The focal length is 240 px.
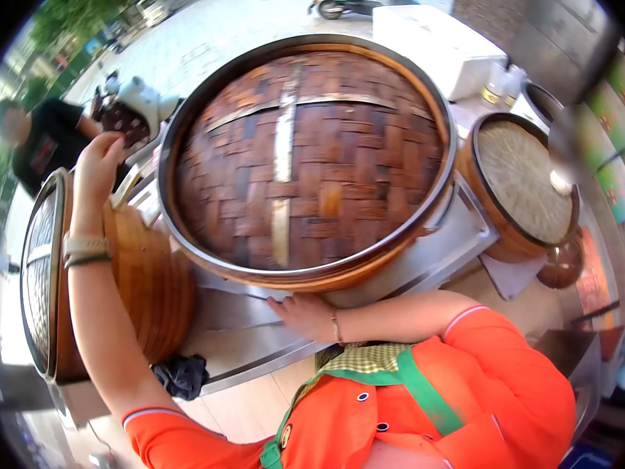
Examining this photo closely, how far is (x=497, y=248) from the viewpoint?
0.497 metres

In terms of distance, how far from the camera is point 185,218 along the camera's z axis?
11.50 inches

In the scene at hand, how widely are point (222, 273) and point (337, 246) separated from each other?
124mm

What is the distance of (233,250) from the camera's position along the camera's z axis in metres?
0.266

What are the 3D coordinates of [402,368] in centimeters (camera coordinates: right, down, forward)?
(9.1, 13.6, 20.4)

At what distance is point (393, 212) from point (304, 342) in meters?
0.330

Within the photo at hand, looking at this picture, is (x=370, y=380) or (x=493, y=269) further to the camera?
(x=493, y=269)

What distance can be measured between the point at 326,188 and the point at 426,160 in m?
0.126

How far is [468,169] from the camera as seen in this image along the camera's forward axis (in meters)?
0.491

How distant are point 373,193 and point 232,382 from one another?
0.488 meters

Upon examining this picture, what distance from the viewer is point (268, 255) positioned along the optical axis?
0.255 meters

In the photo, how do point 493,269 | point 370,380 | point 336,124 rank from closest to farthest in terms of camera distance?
1. point 370,380
2. point 336,124
3. point 493,269

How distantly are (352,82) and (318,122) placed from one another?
0.289ft

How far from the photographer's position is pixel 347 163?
247 millimetres

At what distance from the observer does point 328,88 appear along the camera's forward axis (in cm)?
26.6

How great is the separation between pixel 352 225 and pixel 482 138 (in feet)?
1.765

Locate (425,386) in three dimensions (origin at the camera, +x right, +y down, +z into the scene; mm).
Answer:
(102, 138, 168)

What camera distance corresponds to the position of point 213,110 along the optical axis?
315 mm

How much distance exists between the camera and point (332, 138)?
251mm

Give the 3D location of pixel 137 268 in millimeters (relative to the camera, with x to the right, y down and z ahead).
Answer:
(-316, 58, 344)

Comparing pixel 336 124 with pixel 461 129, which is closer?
pixel 336 124

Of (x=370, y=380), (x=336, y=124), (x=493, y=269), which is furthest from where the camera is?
(x=493, y=269)
